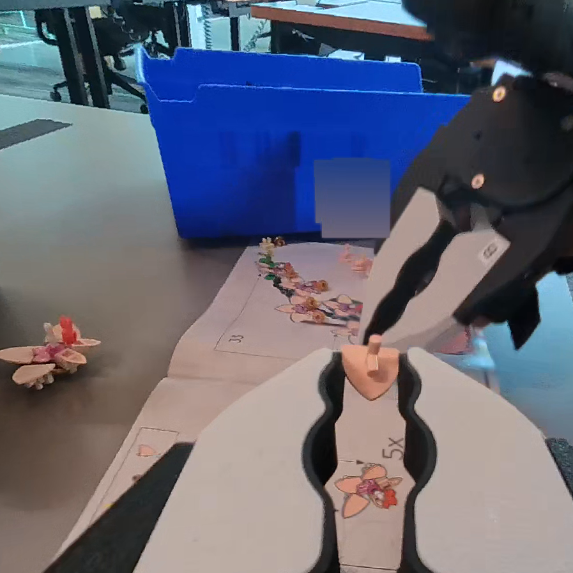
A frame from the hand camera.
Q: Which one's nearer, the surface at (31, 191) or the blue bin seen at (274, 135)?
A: the blue bin seen at (274, 135)
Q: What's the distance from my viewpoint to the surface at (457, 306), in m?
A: 0.227 m
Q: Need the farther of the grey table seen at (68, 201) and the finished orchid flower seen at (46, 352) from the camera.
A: the grey table
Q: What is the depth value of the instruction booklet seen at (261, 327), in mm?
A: 317 mm
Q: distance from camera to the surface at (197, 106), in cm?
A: 36.9 cm
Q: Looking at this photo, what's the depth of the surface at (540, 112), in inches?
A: 9.0 in
